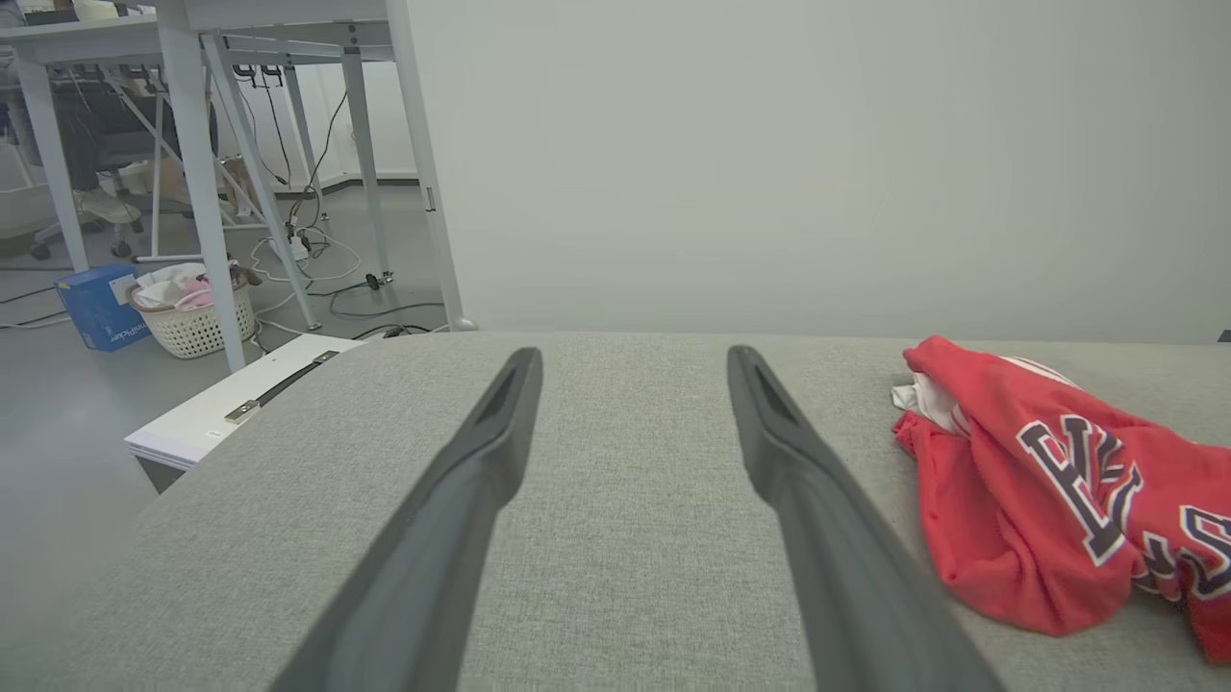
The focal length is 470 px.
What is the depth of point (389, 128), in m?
2.541
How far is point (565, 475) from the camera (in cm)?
29.4
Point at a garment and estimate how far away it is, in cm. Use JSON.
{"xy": [1074, 501], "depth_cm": 20.2}
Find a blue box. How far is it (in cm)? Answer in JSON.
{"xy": [91, 291], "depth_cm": 111.1}
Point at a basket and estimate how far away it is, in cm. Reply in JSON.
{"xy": [186, 330], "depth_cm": 109.0}
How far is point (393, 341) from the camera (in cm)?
49.9
